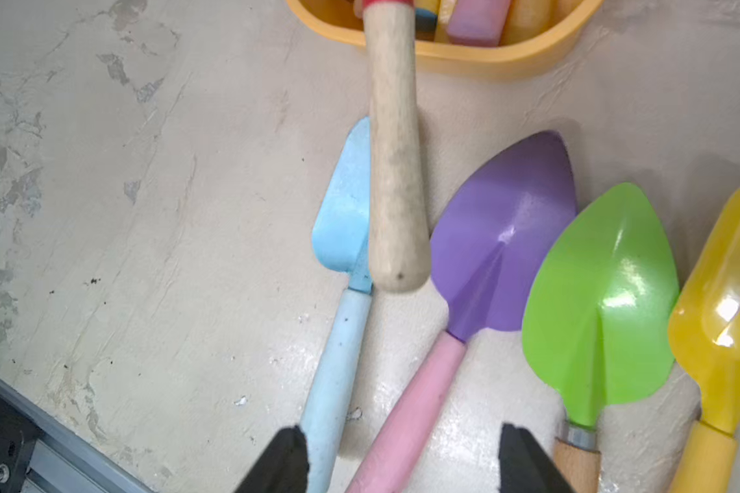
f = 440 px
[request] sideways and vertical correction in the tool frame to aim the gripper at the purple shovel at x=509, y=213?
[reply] 58 mm to the right, then 22 mm down
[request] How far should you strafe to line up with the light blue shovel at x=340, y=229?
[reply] 38 mm to the left
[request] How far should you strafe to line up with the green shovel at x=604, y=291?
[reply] 104 mm to the right
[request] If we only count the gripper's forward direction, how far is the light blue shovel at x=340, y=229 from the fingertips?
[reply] 173 mm
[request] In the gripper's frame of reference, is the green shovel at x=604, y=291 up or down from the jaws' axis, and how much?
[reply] 48 mm down
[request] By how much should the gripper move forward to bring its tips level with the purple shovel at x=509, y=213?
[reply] 151 mm
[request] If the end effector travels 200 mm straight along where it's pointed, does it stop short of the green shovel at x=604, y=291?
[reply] no
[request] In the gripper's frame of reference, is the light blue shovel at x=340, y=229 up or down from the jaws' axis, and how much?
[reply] 44 mm down
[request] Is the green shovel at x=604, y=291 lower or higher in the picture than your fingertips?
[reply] higher
